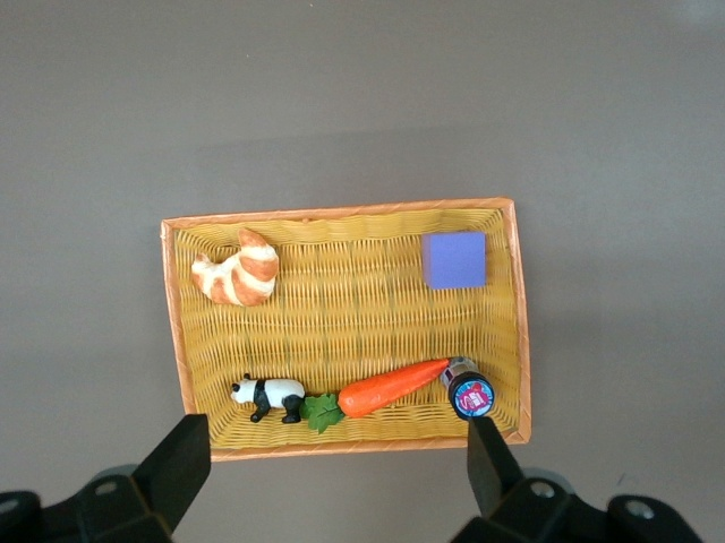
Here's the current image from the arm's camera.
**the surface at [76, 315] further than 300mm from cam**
Yes.

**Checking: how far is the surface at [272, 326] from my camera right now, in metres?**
About 0.554m.

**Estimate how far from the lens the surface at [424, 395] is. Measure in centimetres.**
About 55.7cm.

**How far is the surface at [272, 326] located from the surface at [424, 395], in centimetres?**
About 21.1cm.

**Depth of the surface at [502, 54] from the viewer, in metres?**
About 0.531m.

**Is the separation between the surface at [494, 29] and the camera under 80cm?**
Yes.

